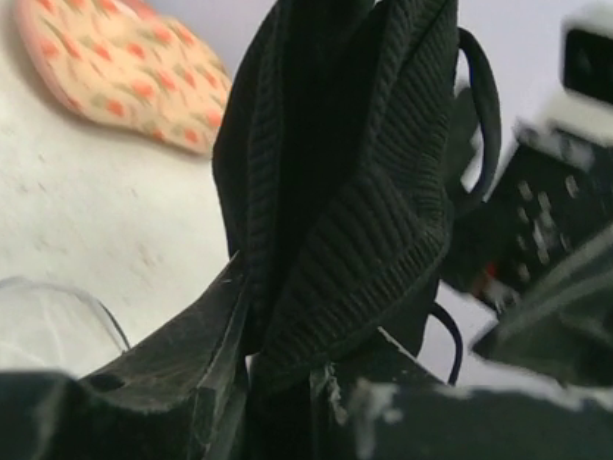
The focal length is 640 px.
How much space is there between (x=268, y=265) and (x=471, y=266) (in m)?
0.244

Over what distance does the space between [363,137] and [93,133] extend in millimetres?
572

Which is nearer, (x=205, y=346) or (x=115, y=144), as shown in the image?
(x=205, y=346)

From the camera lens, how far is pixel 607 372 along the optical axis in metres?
0.265

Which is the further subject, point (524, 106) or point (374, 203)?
point (524, 106)

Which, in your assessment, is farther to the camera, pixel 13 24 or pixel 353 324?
pixel 13 24

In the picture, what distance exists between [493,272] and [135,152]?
0.450 meters

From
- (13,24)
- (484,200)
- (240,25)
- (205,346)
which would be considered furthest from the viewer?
(240,25)

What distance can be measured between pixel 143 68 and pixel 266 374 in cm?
62.3

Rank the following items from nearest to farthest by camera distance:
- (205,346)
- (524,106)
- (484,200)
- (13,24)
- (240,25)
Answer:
(205,346) < (484,200) < (13,24) < (524,106) < (240,25)

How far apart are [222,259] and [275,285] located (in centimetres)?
61.9

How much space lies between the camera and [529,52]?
73.1 cm

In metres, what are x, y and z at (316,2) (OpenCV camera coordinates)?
(0.002, -0.036, 0.098)

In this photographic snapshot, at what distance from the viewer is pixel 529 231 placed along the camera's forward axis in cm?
30.8

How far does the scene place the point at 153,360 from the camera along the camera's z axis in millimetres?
83

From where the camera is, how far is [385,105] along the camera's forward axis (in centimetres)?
9.6

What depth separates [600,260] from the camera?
0.809ft

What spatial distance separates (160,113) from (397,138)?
1.959ft

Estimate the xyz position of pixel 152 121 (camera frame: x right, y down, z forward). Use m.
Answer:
(-0.159, -0.112, 0.651)

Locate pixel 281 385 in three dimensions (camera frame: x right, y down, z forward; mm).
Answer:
(-3, 21, 86)

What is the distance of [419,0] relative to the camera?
101 mm

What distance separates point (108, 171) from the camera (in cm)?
61.1

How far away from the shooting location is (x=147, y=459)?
0.048 meters
